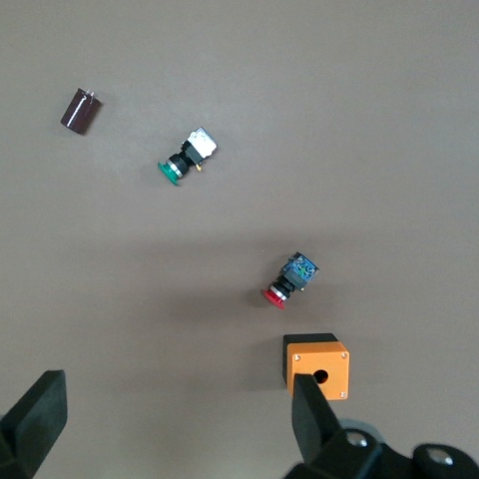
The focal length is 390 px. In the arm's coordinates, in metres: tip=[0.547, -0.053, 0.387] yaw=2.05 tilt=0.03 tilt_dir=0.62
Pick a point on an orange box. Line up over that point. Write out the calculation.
Orange box: at (317, 367)
Spot straight below the gripper: (196, 244)
Error right in the picture: about 0.162 m
Error up in the picture: about -0.162 m
Picture right, in the arm's axes = (cos(yaw), sin(yaw)) = (cos(2.05), sin(2.05)) = (-0.461, 0.887)
Picture up, in the arm's axes = (-sin(yaw), cos(yaw)) = (-0.887, -0.461)
Move = error right * picture right + error up * picture up = 0.162 * (-0.461, 0.887) + (-0.162) * (-0.887, -0.461) = (0.069, 0.218) m
New position = tip + move = (0.547, -0.053) + (0.069, 0.218) = (0.616, 0.165) m
Distance to move = sqrt(0.069^2 + 0.218^2) = 0.229 m
Lined up to begin with (within 0.02 m)? 0.229 >= 0.02, so no
